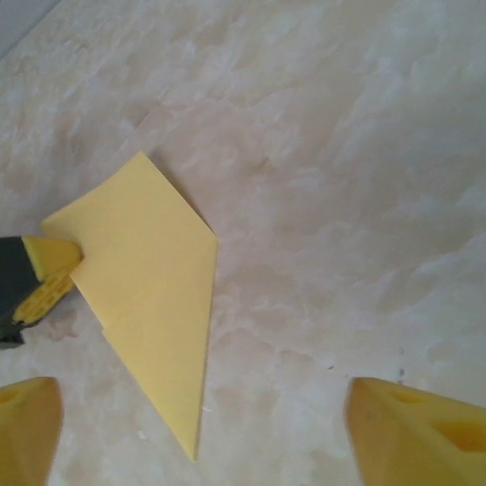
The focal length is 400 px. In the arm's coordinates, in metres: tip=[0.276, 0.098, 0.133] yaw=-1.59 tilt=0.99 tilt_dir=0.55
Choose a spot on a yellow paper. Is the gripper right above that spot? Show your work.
Yellow paper: at (145, 272)
Spot straight below the gripper: (372, 388)
Error right in the picture: about -0.137 m
Error up in the picture: about 0.076 m
Picture right, in the arm's axes = (cos(yaw), sin(yaw)) = (cos(-1.59), sin(-1.59)) = (-0.019, -1.000)
Picture up, in the arm's axes = (-sin(yaw), cos(yaw)) = (1.000, -0.019)
Move = error right * picture right + error up * picture up = -0.137 * (-0.019, -1.000) + 0.076 * (1.000, -0.019) = (0.079, 0.136) m
Target = tip + move = (0.276, 0.098) + (0.079, 0.136) = (0.355, 0.234) m
Length of the move = sqrt(0.079^2 + 0.136^2) = 0.157 m
Lined up (within 0.02 m)? 0.157 >= 0.02, so no
